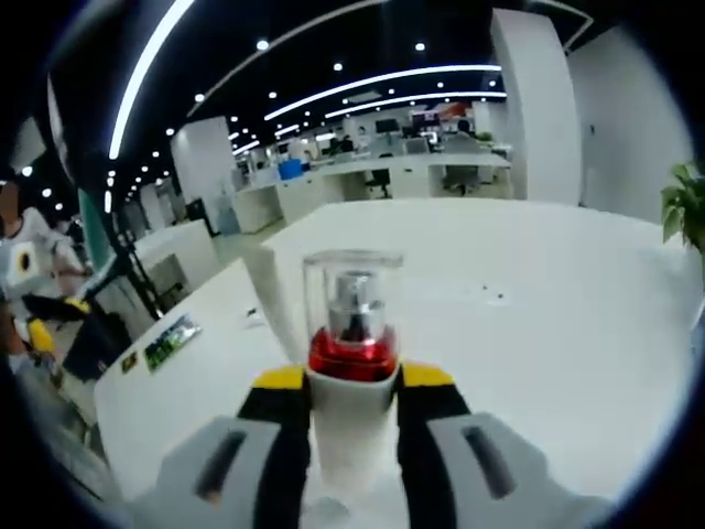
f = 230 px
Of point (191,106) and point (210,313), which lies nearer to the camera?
point (210,313)

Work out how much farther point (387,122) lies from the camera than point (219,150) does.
108.0 cm

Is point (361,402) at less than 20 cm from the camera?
yes

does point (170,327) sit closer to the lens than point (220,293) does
yes

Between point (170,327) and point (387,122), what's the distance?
574.0 cm

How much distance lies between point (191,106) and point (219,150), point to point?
120.1 cm

